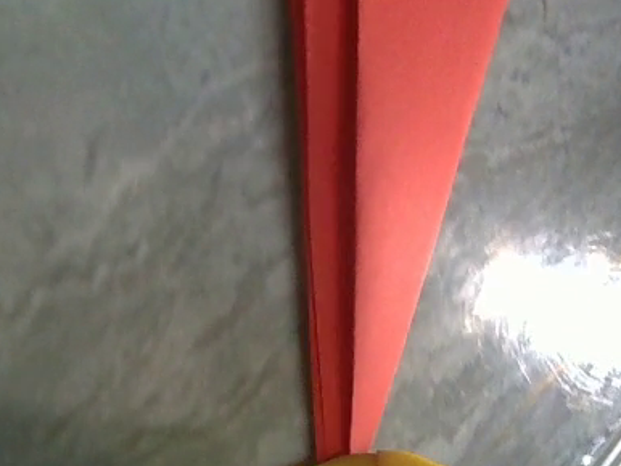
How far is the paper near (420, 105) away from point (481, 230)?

I get 1.1 inches.

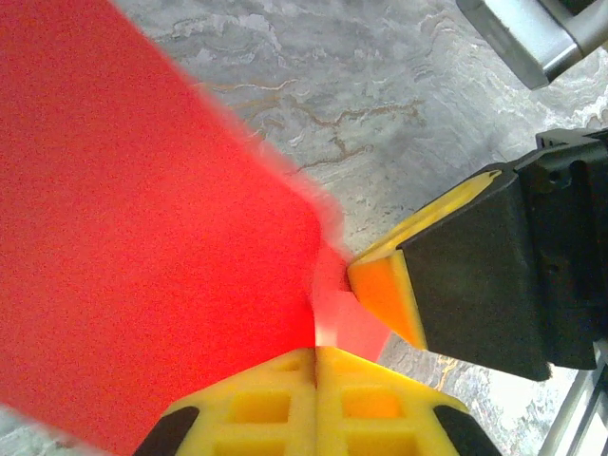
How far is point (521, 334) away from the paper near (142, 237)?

I get 4.5 inches.

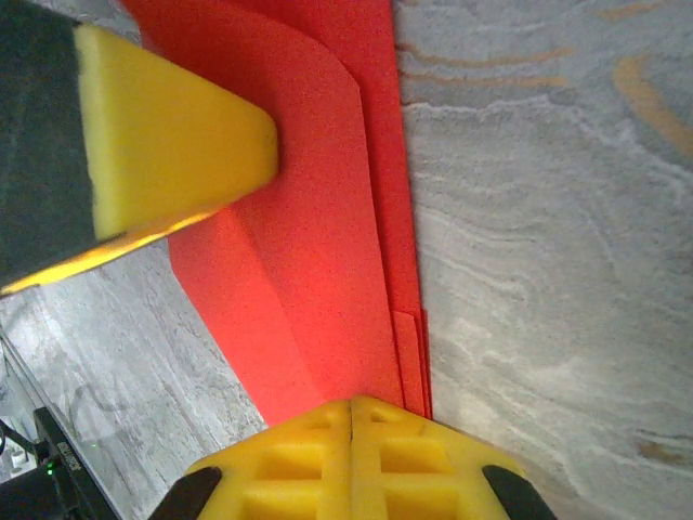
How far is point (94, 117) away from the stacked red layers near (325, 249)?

I get 1.9 inches.

